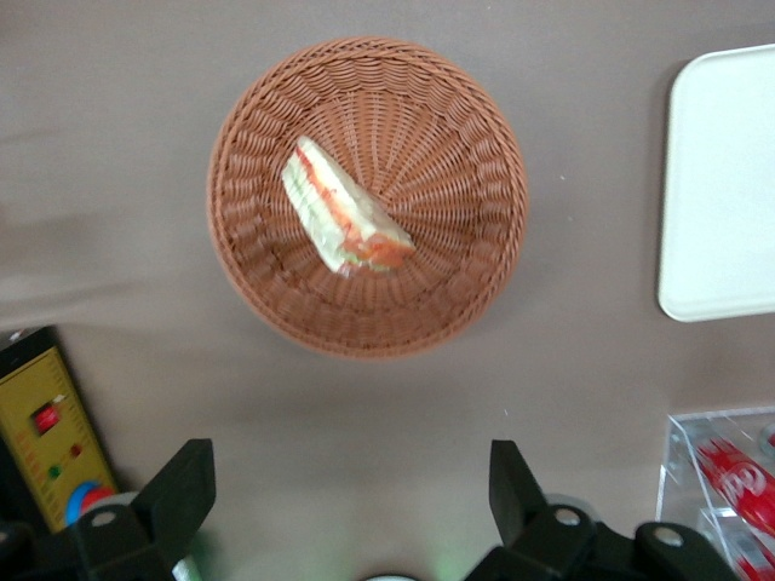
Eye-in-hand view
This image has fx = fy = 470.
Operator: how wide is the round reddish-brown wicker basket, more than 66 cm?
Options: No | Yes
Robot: No
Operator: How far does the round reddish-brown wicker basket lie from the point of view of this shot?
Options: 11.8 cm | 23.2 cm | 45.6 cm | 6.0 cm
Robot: 45.6 cm
